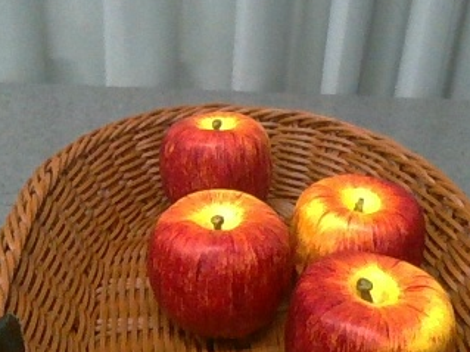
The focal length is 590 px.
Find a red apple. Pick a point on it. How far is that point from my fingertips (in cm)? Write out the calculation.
Where the fingertips would meet: at (257, 321), depth ≈ 10.2 cm
Red apple: at (214, 150), depth ≈ 33.9 cm
Forward = object depth - fingertip depth = 33.9 - 10.2 = 23.7 cm
Right of the fingertips ≈ -0.4 cm
Down from the fingertips ≈ -4.8 cm
Total distance = √(forward² + right² + down²) = √(23.7² + (-0.4)² + (-4.8)²) = 24.2 cm
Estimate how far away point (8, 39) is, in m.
0.642
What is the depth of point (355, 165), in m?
0.387
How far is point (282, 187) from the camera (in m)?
0.415
